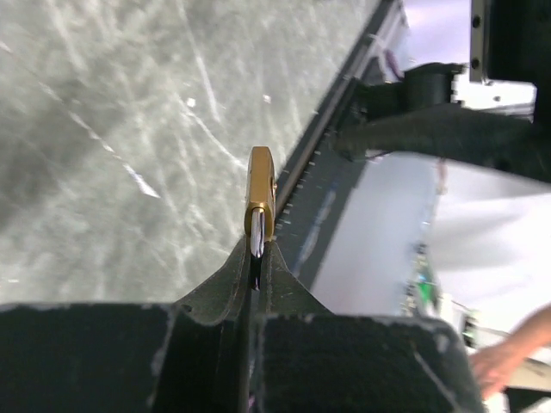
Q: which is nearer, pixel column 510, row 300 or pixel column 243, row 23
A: It's pixel column 243, row 23.
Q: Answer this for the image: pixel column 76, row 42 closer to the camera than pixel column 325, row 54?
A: yes
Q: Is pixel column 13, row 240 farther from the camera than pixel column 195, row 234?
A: no
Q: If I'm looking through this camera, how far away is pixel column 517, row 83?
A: Maybe 16.9 centimeters.
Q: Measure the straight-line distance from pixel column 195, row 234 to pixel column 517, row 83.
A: It comes to 25.6 centimeters.
